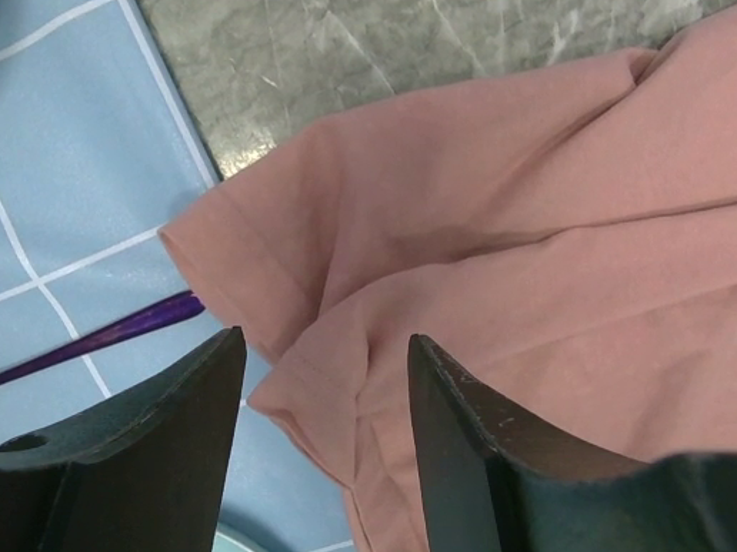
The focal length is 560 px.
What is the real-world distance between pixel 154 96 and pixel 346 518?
0.653 feet

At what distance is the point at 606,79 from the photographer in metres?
0.209

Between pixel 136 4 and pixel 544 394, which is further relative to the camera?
pixel 544 394

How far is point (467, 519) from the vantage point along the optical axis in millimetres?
79

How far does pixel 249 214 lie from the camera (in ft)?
0.688

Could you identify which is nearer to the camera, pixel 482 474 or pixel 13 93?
pixel 482 474

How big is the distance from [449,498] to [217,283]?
0.143m

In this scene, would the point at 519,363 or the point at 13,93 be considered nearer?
the point at 13,93

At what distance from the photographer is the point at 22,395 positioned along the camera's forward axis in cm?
23.0

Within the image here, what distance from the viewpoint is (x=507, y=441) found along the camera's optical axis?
3.14 inches

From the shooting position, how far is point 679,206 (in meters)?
0.238

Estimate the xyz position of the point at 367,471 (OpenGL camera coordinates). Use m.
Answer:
(0.000, -0.084, -0.239)

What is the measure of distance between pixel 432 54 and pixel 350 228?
76mm

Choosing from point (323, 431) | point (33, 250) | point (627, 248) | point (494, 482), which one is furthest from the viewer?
point (627, 248)

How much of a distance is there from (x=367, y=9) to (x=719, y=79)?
5.38 inches

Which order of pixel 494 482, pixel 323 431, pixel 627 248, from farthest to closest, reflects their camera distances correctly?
pixel 627 248 → pixel 323 431 → pixel 494 482

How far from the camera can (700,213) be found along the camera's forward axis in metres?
0.237

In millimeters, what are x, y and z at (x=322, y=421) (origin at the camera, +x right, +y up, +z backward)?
(-16, -50, -192)

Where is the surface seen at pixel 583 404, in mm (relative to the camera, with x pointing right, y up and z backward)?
(98, -59, -258)

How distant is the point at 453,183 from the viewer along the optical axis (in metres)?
0.228

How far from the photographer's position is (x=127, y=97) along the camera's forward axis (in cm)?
20.7

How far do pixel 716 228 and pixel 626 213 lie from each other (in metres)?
0.038

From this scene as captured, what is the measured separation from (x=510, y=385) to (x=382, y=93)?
0.138m
